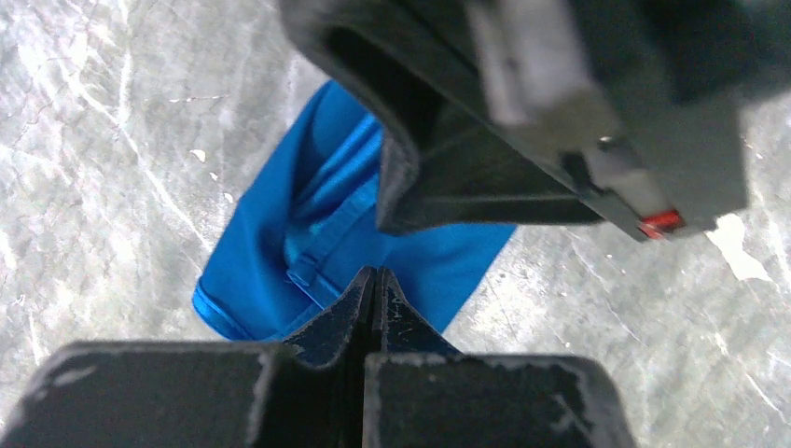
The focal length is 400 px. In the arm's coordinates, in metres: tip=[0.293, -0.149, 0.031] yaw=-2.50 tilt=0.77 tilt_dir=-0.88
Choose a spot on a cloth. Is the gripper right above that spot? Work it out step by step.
Cloth: at (300, 240)
Where the gripper would land: (383, 261)
Error right in the picture ~ -0.030 m
Error up in the picture ~ 0.011 m
Picture right, in the arm's axes = (cos(yaw), sin(yaw)) = (cos(-2.50), sin(-2.50)) = (-0.801, -0.598)
Picture up, in the arm's axes = (-sin(yaw), cos(yaw)) = (0.598, -0.801)
Move = error right * picture right + error up * picture up = -0.030 * (-0.801, -0.598) + 0.011 * (0.598, -0.801) = (0.031, 0.009) m
New position = tip + move = (0.293, -0.149) + (0.031, 0.009) = (0.324, -0.140) m
Length of the move = sqrt(0.031**2 + 0.009**2) = 0.032 m
Lined up (within 0.02 m)? 0.032 >= 0.02, so no
